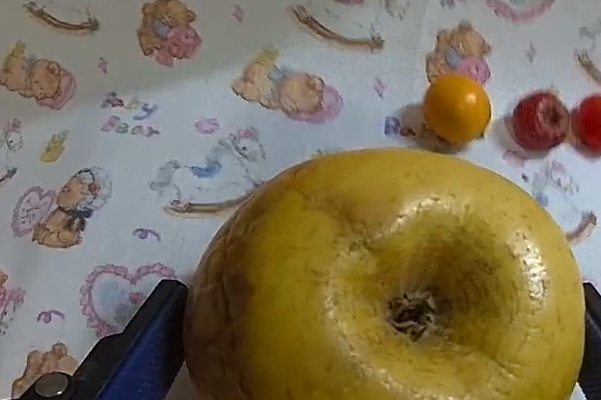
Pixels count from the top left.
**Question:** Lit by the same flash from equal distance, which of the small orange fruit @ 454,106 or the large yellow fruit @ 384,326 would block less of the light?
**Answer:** the small orange fruit

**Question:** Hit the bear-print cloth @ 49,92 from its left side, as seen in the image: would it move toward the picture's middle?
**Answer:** yes

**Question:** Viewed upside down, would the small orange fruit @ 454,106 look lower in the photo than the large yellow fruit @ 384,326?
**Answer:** yes

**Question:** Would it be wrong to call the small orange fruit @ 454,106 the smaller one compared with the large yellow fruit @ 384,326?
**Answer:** no

